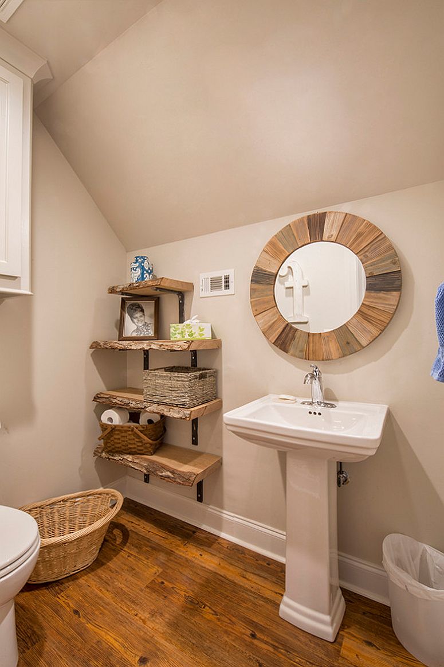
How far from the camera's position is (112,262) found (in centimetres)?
229

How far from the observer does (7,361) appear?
5.53 feet

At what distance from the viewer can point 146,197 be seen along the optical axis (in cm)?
196

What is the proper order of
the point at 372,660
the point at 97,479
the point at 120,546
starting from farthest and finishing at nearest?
1. the point at 97,479
2. the point at 120,546
3. the point at 372,660

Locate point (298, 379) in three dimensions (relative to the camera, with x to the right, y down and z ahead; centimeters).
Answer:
(40, 24, 162)

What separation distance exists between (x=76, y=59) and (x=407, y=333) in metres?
2.03

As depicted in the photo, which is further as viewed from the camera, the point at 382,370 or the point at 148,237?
the point at 148,237

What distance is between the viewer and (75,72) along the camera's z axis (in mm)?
1567

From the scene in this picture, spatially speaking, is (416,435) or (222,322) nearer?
(416,435)

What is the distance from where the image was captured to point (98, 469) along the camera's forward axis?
7.06ft

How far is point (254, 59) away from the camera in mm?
1260

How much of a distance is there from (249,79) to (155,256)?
1204 millimetres

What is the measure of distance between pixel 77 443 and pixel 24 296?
1.00 meters

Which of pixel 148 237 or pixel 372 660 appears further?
pixel 148 237

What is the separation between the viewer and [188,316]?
2051 mm

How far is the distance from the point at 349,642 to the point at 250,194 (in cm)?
203

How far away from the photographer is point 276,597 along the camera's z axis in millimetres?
1403

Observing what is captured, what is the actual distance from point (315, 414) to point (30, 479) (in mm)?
1636

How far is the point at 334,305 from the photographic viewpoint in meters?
1.50

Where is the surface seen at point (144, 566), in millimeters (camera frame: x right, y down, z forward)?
(-405, 1211, 1601)

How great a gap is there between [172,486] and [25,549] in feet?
3.74

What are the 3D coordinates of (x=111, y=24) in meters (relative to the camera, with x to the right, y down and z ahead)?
(-0.48, -1.35, 1.35)

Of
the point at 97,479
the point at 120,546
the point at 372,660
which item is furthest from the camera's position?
the point at 97,479
